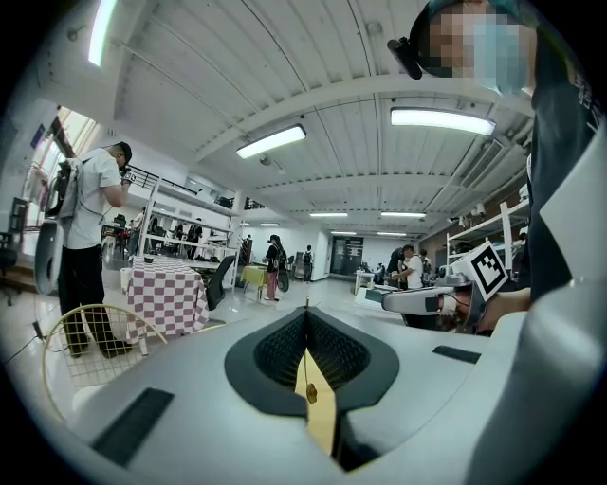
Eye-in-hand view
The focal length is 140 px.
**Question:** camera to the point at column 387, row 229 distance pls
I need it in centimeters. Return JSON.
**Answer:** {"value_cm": 534.4}

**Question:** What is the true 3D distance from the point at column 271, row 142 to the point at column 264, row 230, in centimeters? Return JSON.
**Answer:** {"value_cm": 457.9}

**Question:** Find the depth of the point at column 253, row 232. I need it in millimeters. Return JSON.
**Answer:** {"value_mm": 6189}

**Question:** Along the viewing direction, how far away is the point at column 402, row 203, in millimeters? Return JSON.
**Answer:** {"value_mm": 3632}

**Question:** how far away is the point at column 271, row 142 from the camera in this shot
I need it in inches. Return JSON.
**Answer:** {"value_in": 69.1}

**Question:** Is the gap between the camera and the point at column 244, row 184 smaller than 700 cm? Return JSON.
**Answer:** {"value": true}

